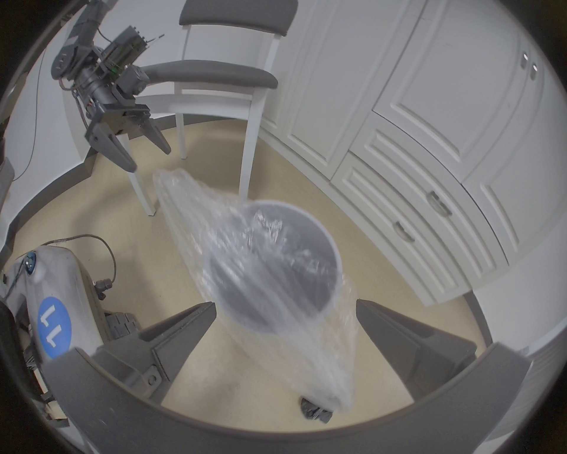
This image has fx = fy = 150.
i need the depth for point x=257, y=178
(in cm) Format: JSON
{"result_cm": 71.0}
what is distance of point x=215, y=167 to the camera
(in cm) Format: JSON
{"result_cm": 67.4}
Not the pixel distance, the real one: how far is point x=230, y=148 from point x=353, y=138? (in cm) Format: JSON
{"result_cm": 66.1}
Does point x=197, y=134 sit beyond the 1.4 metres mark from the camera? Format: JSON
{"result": false}
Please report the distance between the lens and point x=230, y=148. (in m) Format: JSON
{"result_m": 0.807}
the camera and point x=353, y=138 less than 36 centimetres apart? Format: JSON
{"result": false}
